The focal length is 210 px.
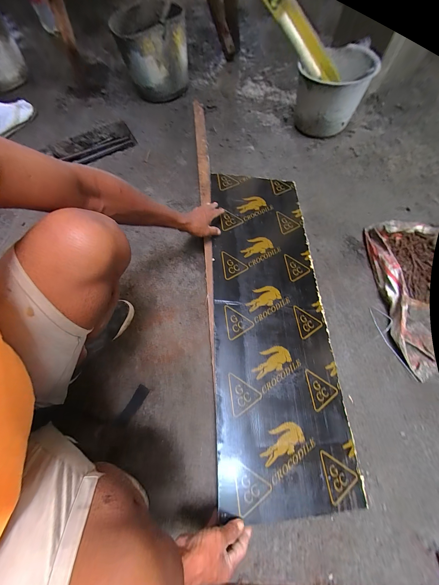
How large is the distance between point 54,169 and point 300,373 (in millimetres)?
614

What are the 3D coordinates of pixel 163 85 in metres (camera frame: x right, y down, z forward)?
(-0.239, -0.885, 0.915)

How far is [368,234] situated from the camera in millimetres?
698

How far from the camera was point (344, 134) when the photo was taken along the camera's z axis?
35.64 inches

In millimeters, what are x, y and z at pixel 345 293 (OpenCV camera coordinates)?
(379, 2, 647)

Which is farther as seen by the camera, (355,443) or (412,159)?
(412,159)

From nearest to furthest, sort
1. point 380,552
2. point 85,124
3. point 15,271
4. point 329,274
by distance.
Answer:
point 15,271 → point 380,552 → point 329,274 → point 85,124

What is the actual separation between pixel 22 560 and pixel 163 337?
0.426 metres

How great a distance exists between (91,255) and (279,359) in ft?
1.532

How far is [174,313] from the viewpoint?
24.75 inches

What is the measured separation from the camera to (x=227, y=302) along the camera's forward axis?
1.916 feet

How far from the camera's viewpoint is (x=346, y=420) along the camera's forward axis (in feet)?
1.675

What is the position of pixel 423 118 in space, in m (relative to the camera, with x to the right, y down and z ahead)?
(0.864, -0.735, 0.907)

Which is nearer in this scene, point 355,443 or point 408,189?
point 355,443

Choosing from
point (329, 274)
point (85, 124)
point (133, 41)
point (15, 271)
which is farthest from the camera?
point (85, 124)

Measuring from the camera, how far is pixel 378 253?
638mm

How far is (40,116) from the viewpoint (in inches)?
37.88

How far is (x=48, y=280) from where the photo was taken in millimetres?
278

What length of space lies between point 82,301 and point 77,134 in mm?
1047

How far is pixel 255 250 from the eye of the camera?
651 mm

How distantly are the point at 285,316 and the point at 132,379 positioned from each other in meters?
0.445

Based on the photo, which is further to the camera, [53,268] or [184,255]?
[184,255]

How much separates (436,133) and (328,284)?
2.807 ft
